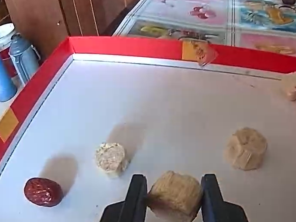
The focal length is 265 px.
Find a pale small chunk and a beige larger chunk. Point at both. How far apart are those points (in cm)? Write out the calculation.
Pale small chunk: at (112, 158), depth ≈ 16.3 cm
Beige larger chunk: at (245, 153), depth ≈ 16.7 cm
Difference in the image plane ≈ 8.6 cm
Depth difference = 16.7 − 16.3 = 0.4 cm
Total distance = √(difference in the image plane² + depth difference²) = √(8.6² + 0.4²) = 8.6 cm
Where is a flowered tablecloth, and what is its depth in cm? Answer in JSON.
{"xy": [261, 14], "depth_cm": 37.2}
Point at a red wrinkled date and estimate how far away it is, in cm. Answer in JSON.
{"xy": [43, 192], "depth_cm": 14.3}
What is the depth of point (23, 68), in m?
1.352
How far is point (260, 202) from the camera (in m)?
0.156
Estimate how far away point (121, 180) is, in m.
0.167
